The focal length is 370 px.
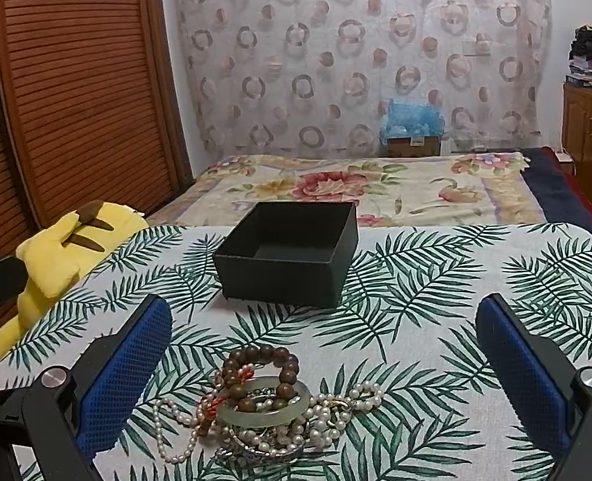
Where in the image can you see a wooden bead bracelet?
(263, 368)

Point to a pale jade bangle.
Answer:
[263,408]

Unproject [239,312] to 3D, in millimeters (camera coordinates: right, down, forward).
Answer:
(-59, 76, 385)

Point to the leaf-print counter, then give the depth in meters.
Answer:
[432, 341], 0.302 meters

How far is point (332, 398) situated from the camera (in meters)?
0.269

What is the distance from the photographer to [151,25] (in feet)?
4.035

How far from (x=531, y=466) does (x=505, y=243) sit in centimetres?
28.3

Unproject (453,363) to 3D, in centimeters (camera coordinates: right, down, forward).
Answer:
(12.7, 10.5, 27.7)

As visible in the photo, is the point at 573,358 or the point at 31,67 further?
the point at 31,67

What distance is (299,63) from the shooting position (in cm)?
204.8

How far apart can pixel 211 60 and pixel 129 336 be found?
241.7cm

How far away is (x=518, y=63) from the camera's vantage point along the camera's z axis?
167.8cm

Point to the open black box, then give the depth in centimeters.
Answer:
[288,262], 35.1 centimeters

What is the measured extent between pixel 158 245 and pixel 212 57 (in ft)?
6.584

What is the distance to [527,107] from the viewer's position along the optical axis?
178.6cm

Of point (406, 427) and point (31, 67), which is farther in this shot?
point (31, 67)

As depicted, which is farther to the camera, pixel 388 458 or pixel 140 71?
pixel 140 71

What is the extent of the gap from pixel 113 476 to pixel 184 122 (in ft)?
8.153

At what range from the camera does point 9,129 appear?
72.9 cm

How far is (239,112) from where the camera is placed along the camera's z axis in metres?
2.294

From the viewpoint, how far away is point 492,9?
1577 mm
